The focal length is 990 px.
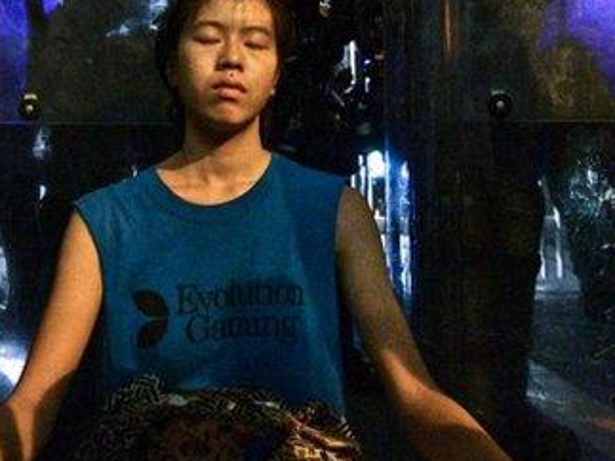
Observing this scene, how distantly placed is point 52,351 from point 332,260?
1.76 ft

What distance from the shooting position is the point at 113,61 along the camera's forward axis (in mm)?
2755

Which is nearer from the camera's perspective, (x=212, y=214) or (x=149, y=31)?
(x=212, y=214)

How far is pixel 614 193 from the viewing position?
280 centimetres

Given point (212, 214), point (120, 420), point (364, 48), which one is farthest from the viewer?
point (364, 48)

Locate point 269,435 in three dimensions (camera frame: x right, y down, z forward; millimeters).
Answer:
(-61, 306, 1512)

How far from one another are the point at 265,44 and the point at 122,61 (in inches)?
37.7

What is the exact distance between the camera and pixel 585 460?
109 inches

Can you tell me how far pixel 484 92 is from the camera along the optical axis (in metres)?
2.78

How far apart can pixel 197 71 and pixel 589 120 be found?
4.29 ft

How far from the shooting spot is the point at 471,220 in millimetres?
2807

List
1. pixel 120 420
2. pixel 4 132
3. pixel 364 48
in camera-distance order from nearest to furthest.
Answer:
pixel 120 420, pixel 4 132, pixel 364 48

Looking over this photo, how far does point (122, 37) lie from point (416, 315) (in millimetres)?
1170

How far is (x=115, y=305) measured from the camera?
178 cm

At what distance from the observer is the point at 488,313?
282 centimetres

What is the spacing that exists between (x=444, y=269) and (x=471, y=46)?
2.06 ft

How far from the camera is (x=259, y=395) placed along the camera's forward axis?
166 centimetres

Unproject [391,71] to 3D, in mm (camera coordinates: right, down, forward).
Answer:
(269, -523, 3235)

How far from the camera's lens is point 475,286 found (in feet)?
9.24

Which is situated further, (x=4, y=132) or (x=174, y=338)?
(x=4, y=132)

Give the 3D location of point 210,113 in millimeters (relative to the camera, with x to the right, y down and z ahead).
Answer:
(-187, -225, 1868)

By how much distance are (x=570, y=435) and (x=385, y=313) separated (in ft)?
3.92
